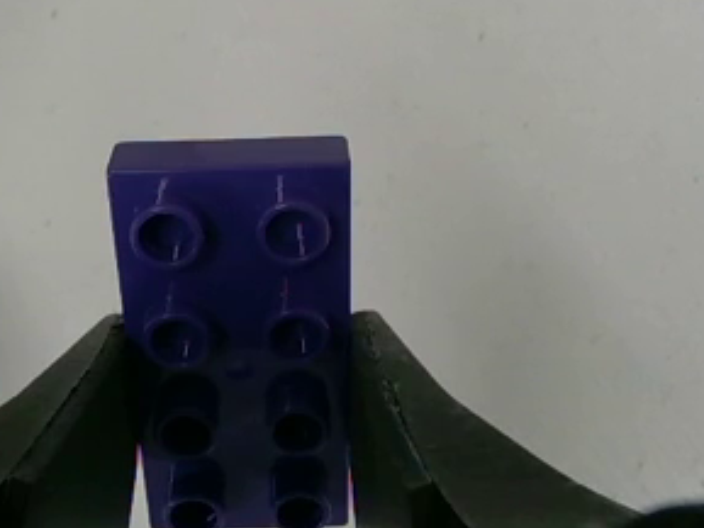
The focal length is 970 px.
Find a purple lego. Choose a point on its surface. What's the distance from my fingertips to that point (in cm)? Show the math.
Where the fingertips would meet: pixel (246, 333), depth: about 14.9 cm
Purple lego: pixel (230, 227), depth: about 12.9 cm
Ahead = object depth - fingertip depth = 12.9 - 14.9 = -2.0 cm
Right of the fingertips: about -0.1 cm
Down from the fingertips: about -1.7 cm
Distance = sqrt(ahead^2 + right^2 + down^2) = sqrt((-2.0)^2 + (-0.1)^2 + (-1.7)^2) = 2.6 cm
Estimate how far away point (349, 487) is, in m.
0.149
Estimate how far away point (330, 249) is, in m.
0.131
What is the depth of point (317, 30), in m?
0.416
